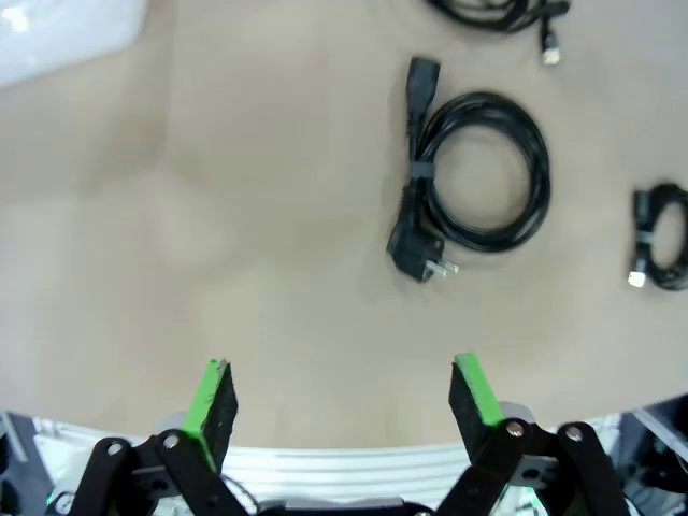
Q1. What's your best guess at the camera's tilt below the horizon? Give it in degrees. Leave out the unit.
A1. 76

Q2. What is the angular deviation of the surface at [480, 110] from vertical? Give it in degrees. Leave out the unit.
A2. 78

